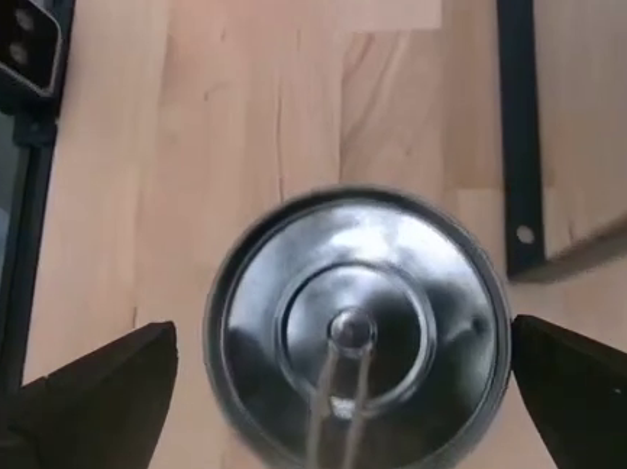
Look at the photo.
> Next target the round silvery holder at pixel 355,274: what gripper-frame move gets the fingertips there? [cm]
0.0 centimetres to the right; 1.7 centimetres up; 0.3 centimetres back
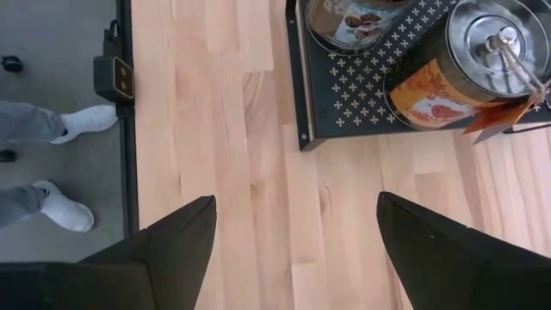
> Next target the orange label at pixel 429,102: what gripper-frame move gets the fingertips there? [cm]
10.6 centimetres to the right; 2.1 centimetres up; 11.4 centimetres forward
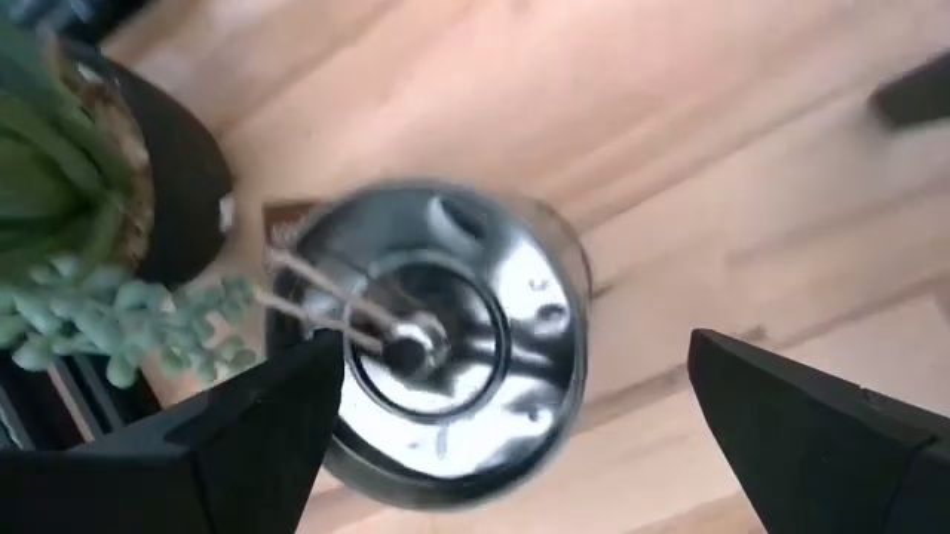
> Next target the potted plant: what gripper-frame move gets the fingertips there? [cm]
11.8 centimetres to the left; 3.1 centimetres up; 4.4 centimetres forward
